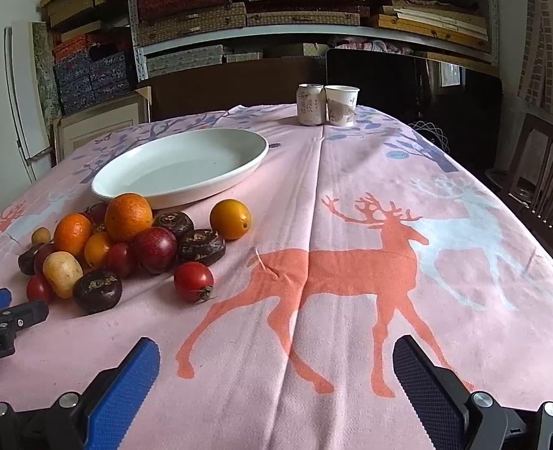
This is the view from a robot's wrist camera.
Input: As seen in the photo, which lies farther from the camera: the can at pixel (311, 105) or the spot at pixel (193, 15)?
1: the can at pixel (311, 105) 2: the spot at pixel (193, 15)
Output: 2
Input: From the camera, how far is the paper cup at pixel (342, 105)?
1: 28.5 cm 2: 56.4 cm 3: 40.1 cm 4: 79.3 cm
Output: 2
Input: Quick one: depth of the spot at pixel (325, 164)?
1: 25.5 cm 2: 40.5 cm
Output: 2
Input: Between the can at pixel (311, 105) and the paper cup at pixel (342, 105), how far is it?
1: 13.6 cm 2: 6.6 cm 3: 28.0 cm
Output: 2
Input: The spot at pixel (444, 440) — depth?
1: 2.7 cm 2: 5.5 cm
Output: 2
Input: does the spot at pixel (306, 322) sit further than 28 cm away from the lens
1: Yes 2: No
Output: 2
Input: Am I right that the spot at pixel (45, 306) is closer to the camera than the spot at pixel (271, 360), or not?
1: Yes 2: No
Output: 2
Input: Say the depth of the spot at pixel (497, 386).
1: 7.5 cm 2: 11.4 cm
Output: 2
